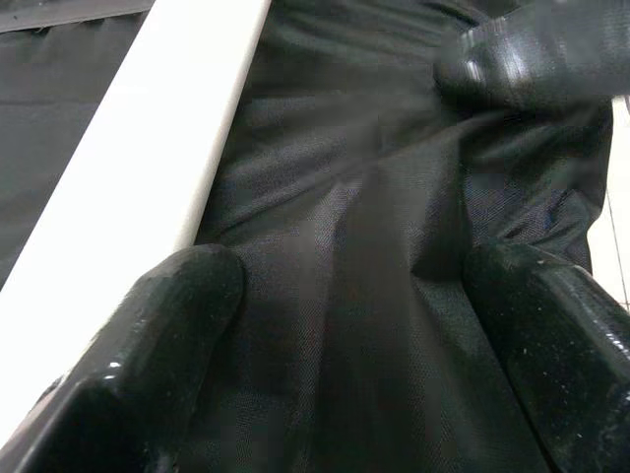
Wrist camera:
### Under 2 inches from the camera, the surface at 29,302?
No.

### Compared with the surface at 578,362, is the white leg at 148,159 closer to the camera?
No.

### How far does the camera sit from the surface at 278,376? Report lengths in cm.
8.9 centimetres.

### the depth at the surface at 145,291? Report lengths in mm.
69 millimetres.

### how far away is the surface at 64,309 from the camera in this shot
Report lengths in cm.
8.8 centimetres.

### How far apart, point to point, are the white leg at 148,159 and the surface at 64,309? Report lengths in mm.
43 millimetres.

